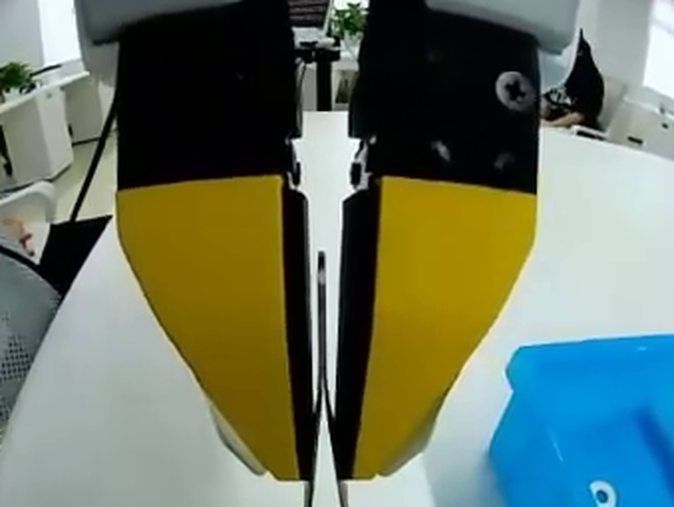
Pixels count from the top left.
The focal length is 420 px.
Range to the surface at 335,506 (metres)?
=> About 0.136 metres
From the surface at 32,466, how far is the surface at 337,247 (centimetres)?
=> About 23.4 centimetres
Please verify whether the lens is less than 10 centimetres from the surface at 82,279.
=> No
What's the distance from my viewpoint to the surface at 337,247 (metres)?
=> About 0.298 metres
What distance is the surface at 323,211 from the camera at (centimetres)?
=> About 35.0 centimetres
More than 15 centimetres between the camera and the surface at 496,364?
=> Yes
